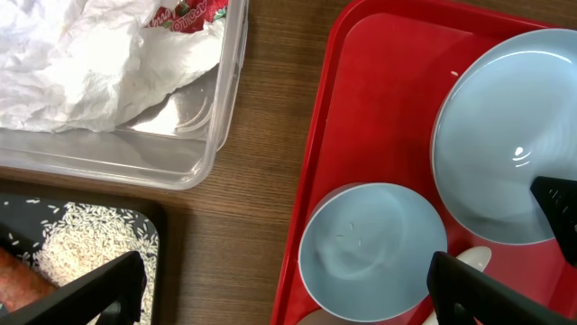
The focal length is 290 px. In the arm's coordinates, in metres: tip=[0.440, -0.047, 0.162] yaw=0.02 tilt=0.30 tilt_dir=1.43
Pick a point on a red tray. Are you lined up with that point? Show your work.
Red tray: pixel (403, 41)
Spot straight below the gripper: (278, 170)
Gap right in the picture ≈ 0.104 m
Gap up in the picture ≈ 0.112 m
Picture right, in the arm's axes = (cos(yaw), sin(yaw)) = (cos(0.02), sin(0.02)) = (1.000, 0.020)
Picture up, in the arm's axes = (-sin(yaw), cos(yaw)) = (-0.020, 1.000)
Move = gap right × picture right + gap up × picture up = 0.104 × (1.000, 0.020) + 0.112 × (-0.020, 1.000) = (0.102, 0.114) m
Target = tip + move = (0.440, -0.047) + (0.102, 0.114) = (0.542, 0.067) m
Distance to move = √(0.102² + 0.114²) = 0.153 m
Lined up (within 0.02 m)? 0.153 ≥ 0.02, so no
